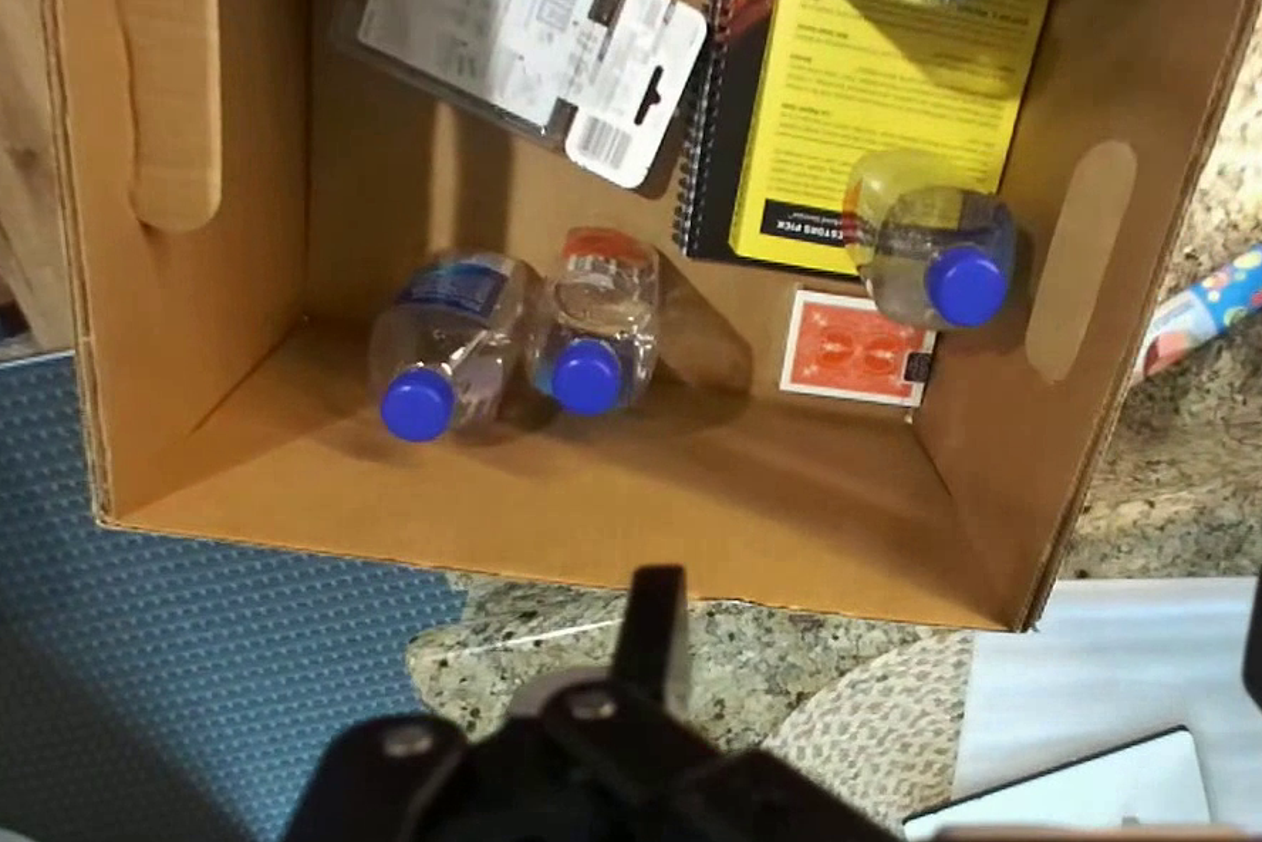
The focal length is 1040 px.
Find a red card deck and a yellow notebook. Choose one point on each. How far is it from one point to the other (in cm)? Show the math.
Red card deck: pixel (853, 350), depth: about 64.9 cm
Yellow notebook: pixel (860, 123), depth: about 56.5 cm
Offset across the image: about 11.0 cm
Depth offset = 64.9 - 56.5 = 8.4 cm
Distance = sqrt(offset across the image^2 + depth offset^2) = sqrt(11.0^2 + 8.4^2) = 13.8 cm
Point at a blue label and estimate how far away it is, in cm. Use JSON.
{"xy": [459, 286], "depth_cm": 53.4}
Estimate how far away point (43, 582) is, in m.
1.620
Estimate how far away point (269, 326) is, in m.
0.560
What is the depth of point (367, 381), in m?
0.567
